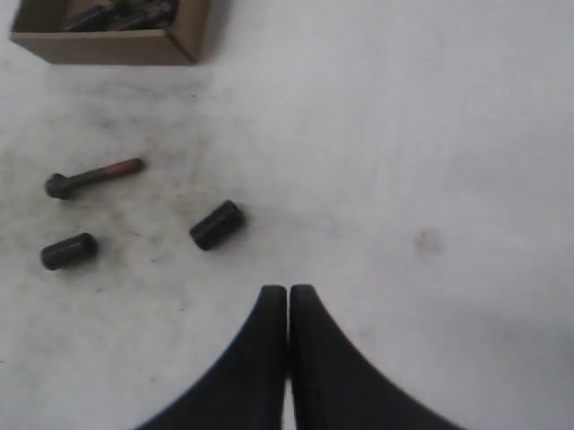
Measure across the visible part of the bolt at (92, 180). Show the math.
Actual size ≈ 7.1 cm
Endpoints: (46, 189), (140, 171)
Size in pixels = √((140 - 46)² + (189 - 171)²) = 96 px
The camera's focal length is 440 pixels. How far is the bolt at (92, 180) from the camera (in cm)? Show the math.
Depth = focal length × actual size / size in pixels = 440 × 7.1 / 96 = 32.5 cm
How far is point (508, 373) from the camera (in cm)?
22.8
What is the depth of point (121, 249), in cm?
31.5
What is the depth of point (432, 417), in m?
0.063
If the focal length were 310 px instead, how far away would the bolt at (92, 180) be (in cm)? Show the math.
Depth = focal length × actual size / size in pixels = 310 × 7.1 / 96 = 22.9 cm
